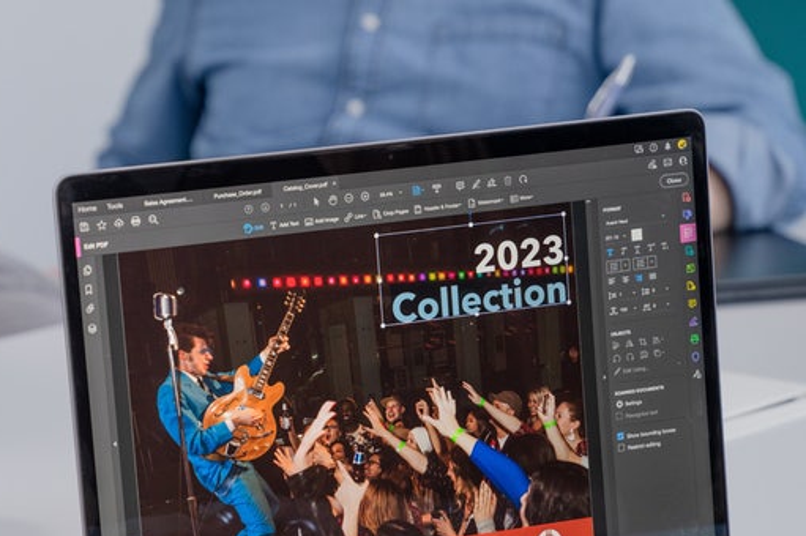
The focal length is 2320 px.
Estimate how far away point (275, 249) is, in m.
1.18
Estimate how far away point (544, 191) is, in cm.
120.6
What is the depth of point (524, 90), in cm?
253.9
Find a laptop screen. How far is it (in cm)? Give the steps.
Position in the image: (390, 349)
Edge pixels: (78, 424), (707, 311)
Span in the image = √((707 − 78)² + (424 − 311)²) = 639 px
Actual span ≈ 32.6 cm
Depth = focal length × actual span ÷ span in the image = 2320 × 32.6 ÷ 639 = 118.4 cm
